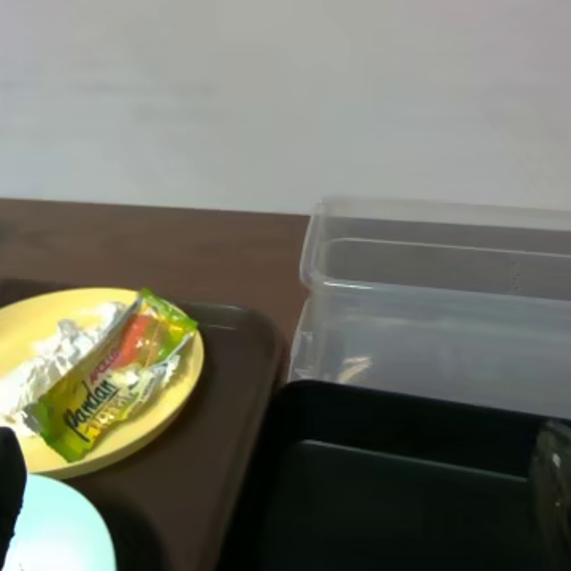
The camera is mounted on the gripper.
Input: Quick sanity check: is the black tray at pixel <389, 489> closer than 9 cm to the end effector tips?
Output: no
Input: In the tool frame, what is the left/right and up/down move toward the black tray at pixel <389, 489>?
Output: 6.7 cm right and 15.1 cm down
